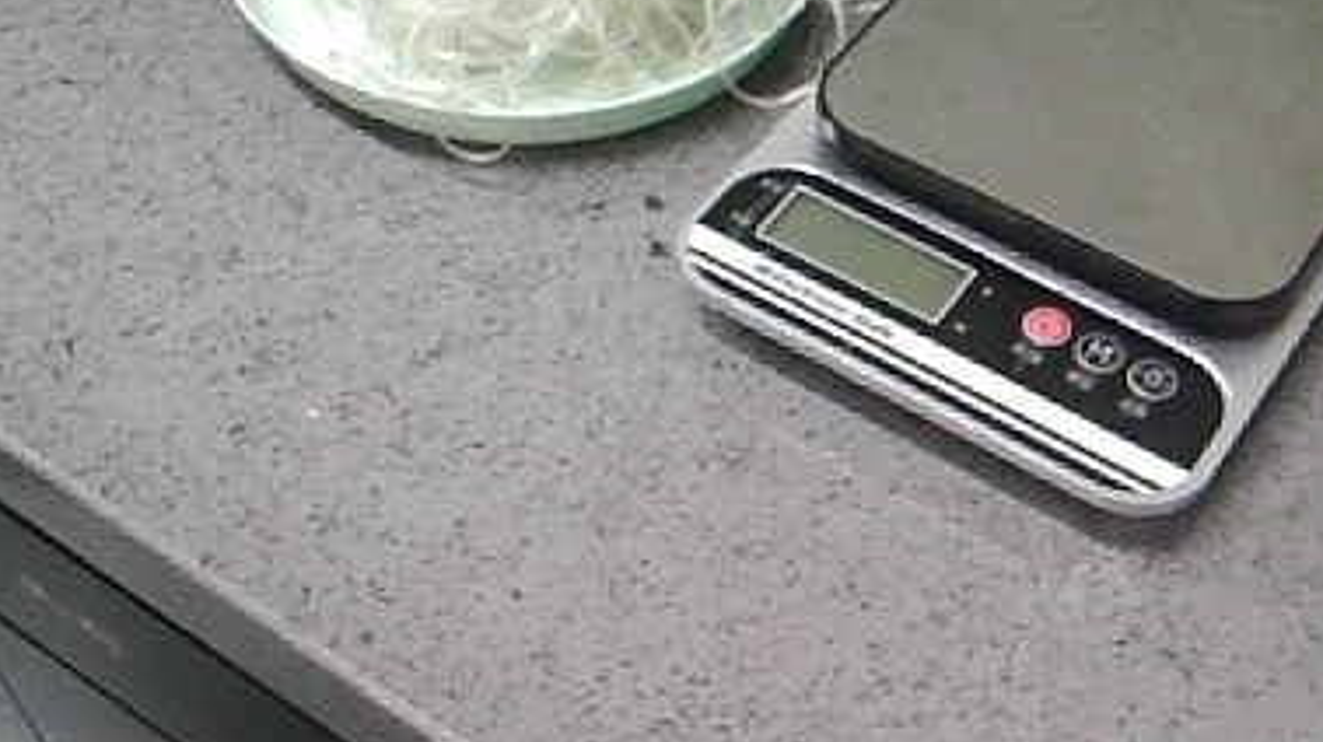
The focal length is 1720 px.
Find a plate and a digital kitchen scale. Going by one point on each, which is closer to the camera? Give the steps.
Plate: at (316, 33), depth ≈ 50.0 cm
Digital kitchen scale: at (1072, 197), depth ≈ 43.4 cm
Comparison: 43.4 < 50.0
Closer to the camera: digital kitchen scale
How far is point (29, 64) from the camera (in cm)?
50.3
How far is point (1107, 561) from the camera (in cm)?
41.1
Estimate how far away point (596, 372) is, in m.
0.44
